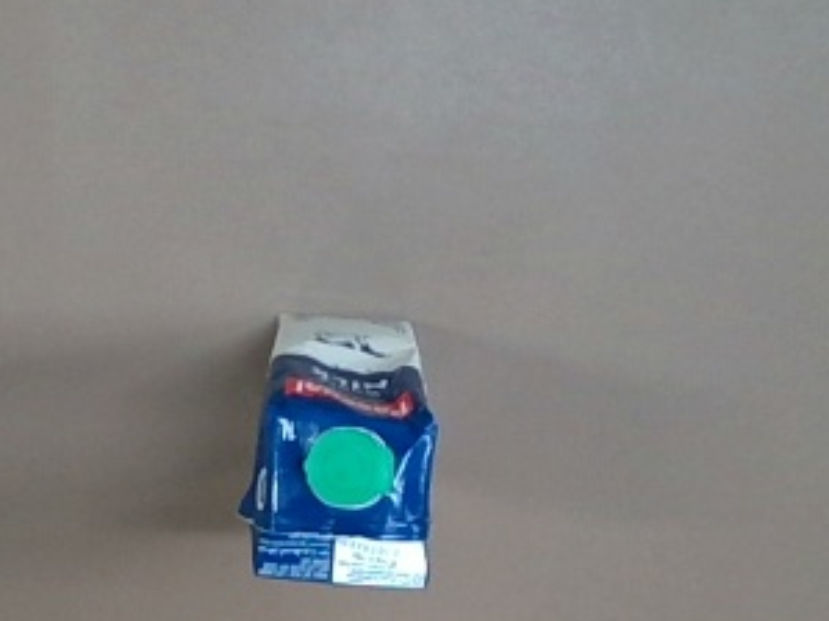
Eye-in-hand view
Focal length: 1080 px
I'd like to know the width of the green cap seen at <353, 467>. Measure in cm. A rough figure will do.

~3 cm.

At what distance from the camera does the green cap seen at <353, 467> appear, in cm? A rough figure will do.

~42 cm.

